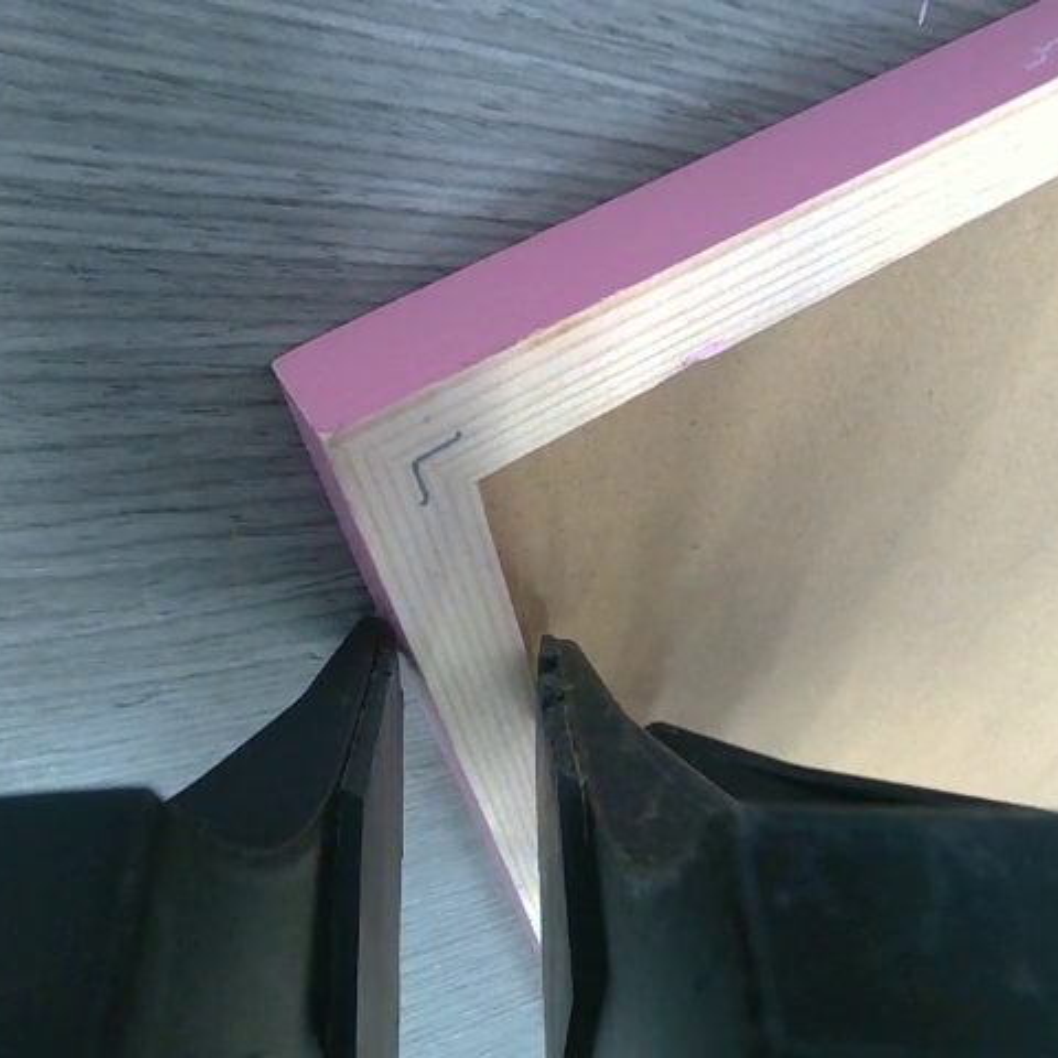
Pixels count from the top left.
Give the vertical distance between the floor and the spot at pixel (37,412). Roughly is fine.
Its height is 0 centimetres.
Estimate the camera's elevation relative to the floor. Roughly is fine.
The camera is at 10 centimetres.
